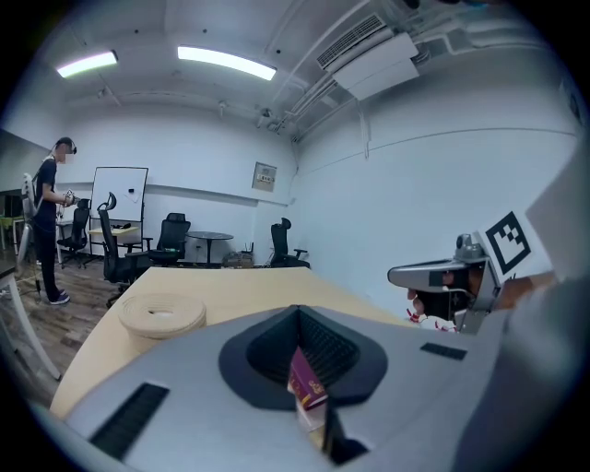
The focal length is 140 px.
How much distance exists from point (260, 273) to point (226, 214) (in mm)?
2110

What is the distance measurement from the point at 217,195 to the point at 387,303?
302.8 cm

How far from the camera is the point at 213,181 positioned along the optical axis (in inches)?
85.86

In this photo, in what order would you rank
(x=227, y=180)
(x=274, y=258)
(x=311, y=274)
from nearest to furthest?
(x=311, y=274) < (x=274, y=258) < (x=227, y=180)

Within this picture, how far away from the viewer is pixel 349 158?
169.7cm

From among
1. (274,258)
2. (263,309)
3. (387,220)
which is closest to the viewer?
(263,309)

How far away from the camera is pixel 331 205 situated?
1976mm

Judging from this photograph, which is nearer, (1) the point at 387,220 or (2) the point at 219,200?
(1) the point at 387,220

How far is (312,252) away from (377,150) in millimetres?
1715

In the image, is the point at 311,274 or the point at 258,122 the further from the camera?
the point at 258,122

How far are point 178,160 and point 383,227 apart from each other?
3216 millimetres

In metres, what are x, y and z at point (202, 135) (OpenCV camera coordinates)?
(-1.665, -1.859, 1.894)

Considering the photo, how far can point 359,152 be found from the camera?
1551 millimetres

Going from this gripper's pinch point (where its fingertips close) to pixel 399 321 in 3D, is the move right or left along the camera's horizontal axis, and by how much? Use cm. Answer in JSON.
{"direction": "right", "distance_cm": 41.1}

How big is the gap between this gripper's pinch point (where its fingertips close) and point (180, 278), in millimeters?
688

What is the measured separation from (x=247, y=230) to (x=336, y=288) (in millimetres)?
2356

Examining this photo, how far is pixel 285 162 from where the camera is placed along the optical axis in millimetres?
2784

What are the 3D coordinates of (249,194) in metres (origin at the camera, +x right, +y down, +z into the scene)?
(-0.873, -0.845, 2.548)

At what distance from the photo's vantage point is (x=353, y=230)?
1638 mm

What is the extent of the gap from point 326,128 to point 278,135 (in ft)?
3.56

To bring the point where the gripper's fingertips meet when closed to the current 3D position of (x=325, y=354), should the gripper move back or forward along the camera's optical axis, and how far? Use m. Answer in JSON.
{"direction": "back", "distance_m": 0.040}

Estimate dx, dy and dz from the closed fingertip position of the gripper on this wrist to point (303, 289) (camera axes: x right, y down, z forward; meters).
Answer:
(0.037, 0.204, 0.547)

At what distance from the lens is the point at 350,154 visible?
1680mm

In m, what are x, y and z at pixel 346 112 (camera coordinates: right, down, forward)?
(0.826, -2.018, 1.697)

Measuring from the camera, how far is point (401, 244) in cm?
114.2

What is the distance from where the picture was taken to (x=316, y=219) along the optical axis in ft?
7.37
